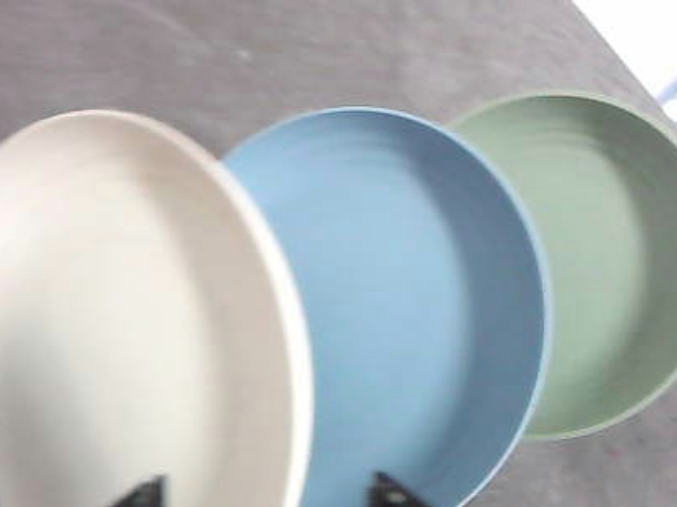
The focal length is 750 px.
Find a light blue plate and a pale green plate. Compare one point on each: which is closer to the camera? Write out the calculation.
Light blue plate: at (413, 253), depth ≈ 35.3 cm
Pale green plate: at (616, 196), depth ≈ 43.2 cm
Compare the depths: 35.3 < 43.2
Closer: light blue plate
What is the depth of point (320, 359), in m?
0.37
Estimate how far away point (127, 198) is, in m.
0.28
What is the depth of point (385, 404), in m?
0.35
